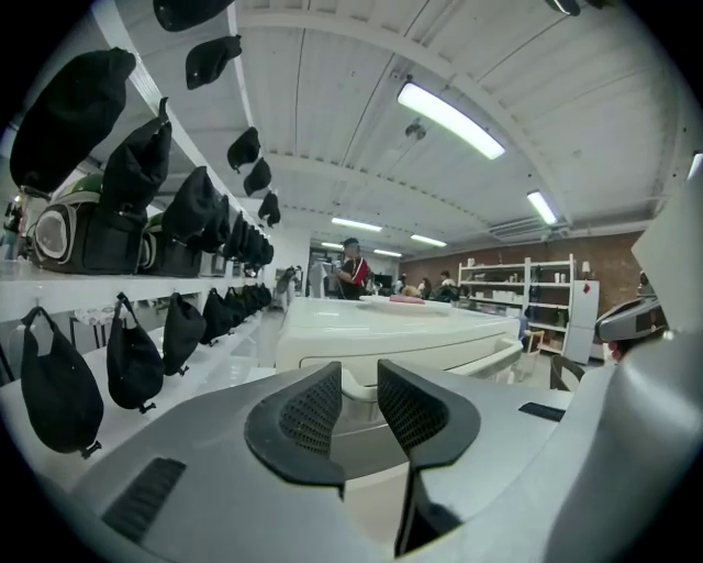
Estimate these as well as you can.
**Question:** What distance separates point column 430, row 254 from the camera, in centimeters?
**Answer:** Somewhere near 512.2 cm.

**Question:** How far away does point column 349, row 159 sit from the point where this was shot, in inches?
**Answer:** Around 86.4 in.

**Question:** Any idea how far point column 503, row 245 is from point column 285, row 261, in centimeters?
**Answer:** Around 621.7 cm.

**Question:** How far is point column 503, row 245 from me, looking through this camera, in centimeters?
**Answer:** Around 359.1 cm.

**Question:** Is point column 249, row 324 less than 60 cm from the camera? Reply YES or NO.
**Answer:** NO.

